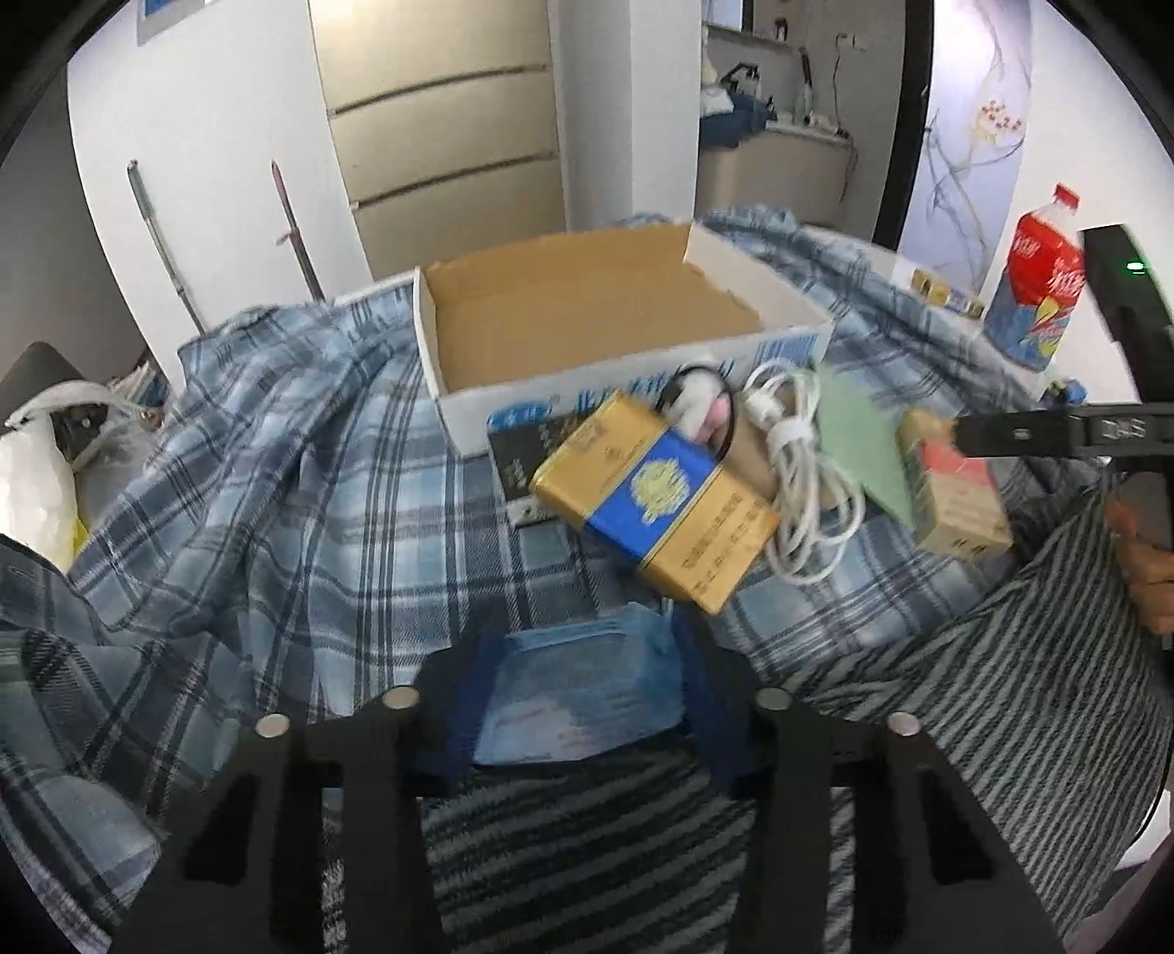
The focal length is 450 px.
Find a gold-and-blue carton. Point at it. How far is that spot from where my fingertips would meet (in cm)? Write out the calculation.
Where the fingertips would meet: at (586, 613), depth ≈ 13.1 cm
Gold-and-blue carton: at (625, 481), depth ≈ 17.1 cm
Forward = object depth − fingertip depth = 17.1 − 13.1 = 4.0 cm
Right of the fingertips ≈ 1.5 cm
Down from the fingertips ≈ -4.0 cm
Straight-line distance = √(forward² + right² + down²) = √(4.0² + 1.5² + (-4.0)²) = 5.9 cm
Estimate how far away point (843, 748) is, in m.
0.064
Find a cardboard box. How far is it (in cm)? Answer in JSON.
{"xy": [960, 514], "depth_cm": 16.6}
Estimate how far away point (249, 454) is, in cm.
21.5
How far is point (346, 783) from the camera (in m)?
0.052
